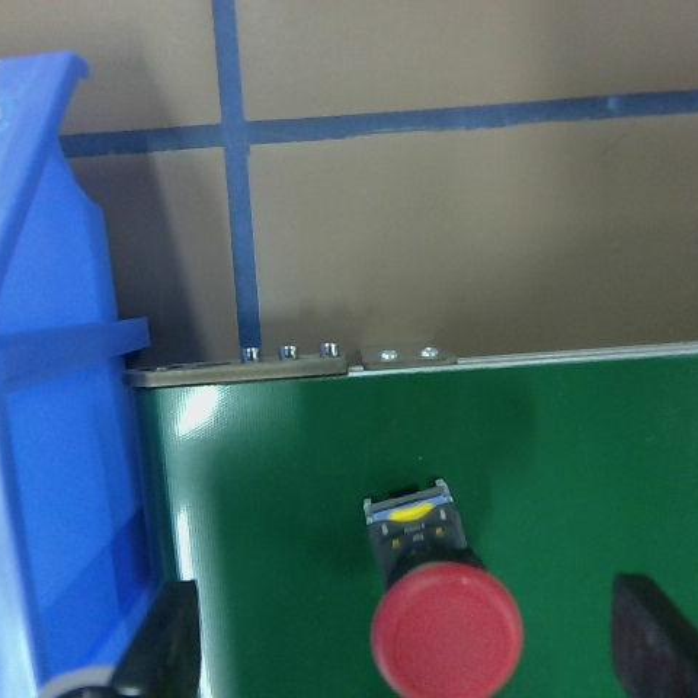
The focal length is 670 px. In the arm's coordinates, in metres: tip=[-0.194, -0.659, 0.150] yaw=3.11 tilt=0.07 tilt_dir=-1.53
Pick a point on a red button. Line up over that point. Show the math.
Red button: pixel (448, 633)
Spot straight below the gripper: (385, 503)
Error right in the image ≈ 0.015 m
Error up in the image ≈ -0.024 m
Image right, in the arm's axes = (cos(yaw), sin(yaw)) = (cos(3.11), sin(3.11)) = (-1.000, 0.032)
Image up, in the arm's axes = (-sin(yaw), cos(yaw)) = (-0.032, -1.000)
Move = error right · image right + error up · image up = 0.015 · (-1.000, 0.032) + (-0.024) · (-0.032, -1.000) = (-0.014, 0.024) m
Target = tip + move = (-0.194, -0.659) + (-0.014, 0.024) = (-0.208, -0.635) m
Length of the move = √((-0.014)² + 0.024²) = 0.028 m
Lined up to begin with (within 0.02 m)? 0.028 ≥ 0.02, so no
